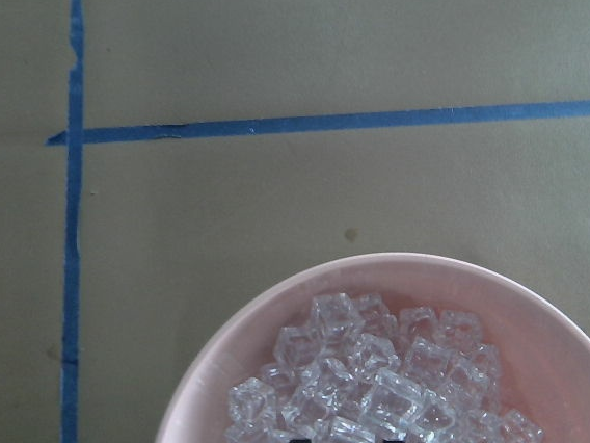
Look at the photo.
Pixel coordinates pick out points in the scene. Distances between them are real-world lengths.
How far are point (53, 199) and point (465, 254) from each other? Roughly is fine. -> about 10 in
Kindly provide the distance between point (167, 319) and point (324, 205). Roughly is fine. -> about 5 in
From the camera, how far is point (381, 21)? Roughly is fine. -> about 12 in
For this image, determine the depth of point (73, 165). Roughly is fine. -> about 12 in
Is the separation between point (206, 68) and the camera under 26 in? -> yes
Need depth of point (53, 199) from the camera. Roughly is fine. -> about 12 in
